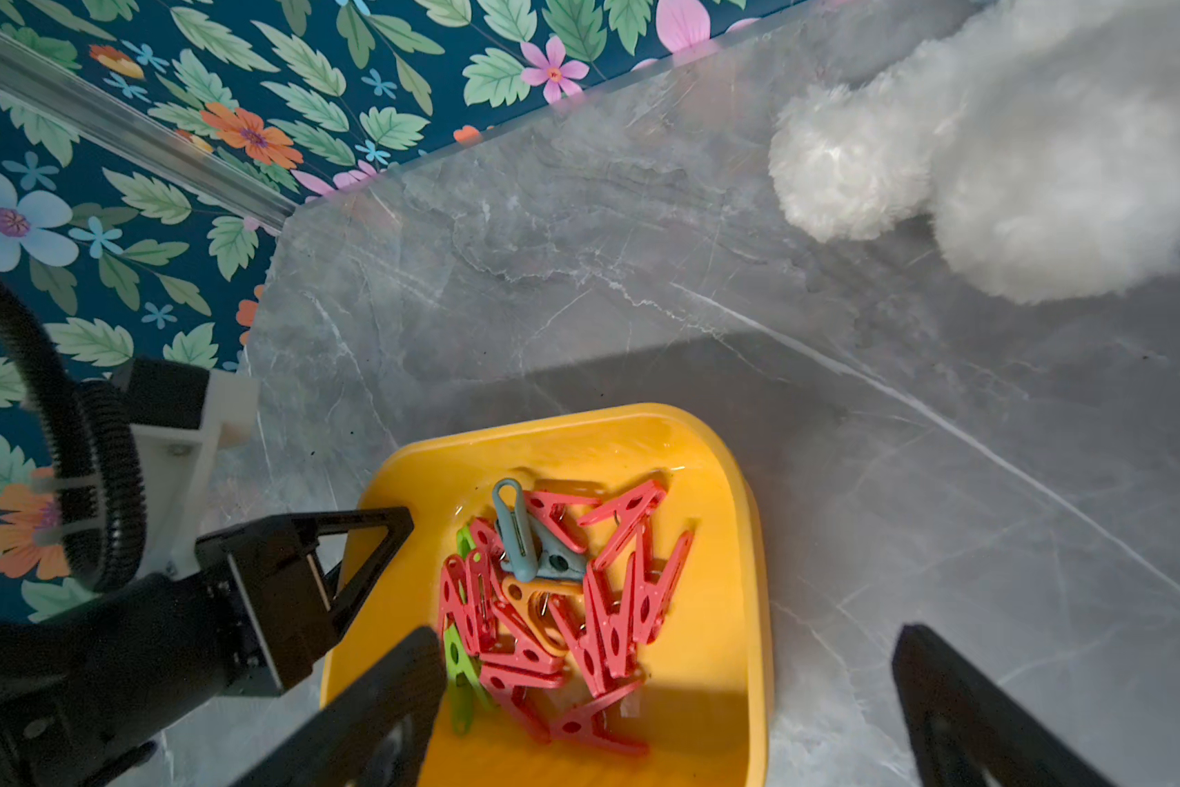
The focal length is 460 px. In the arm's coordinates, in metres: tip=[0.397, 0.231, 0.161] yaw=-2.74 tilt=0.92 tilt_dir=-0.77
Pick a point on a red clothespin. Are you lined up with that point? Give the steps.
Red clothespin: pixel (579, 727)
Where the gripper would land if lowered vertically: (765, 621)
Offset right in the picture ~ -0.111 m
Offset up in the picture ~ -0.054 m
Picture right, in the arm's axes = (cos(yaw), sin(yaw)) = (cos(-2.74), sin(-2.74)) = (-0.920, -0.391)
Picture up, in the arm's axes = (-sin(yaw), cos(yaw)) = (0.391, -0.920)
Move = offset right * picture right + offset up * picture up = -0.111 * (-0.920, -0.391) + (-0.054) * (0.391, -0.920) = (0.081, 0.093) m
Goal = tip + move = (0.397, 0.231) + (0.081, 0.093) = (0.478, 0.324) m
Distance to move = sqrt(0.081**2 + 0.093**2) = 0.123 m
Lined up (within 0.02 m)? 0.123 >= 0.02, so no
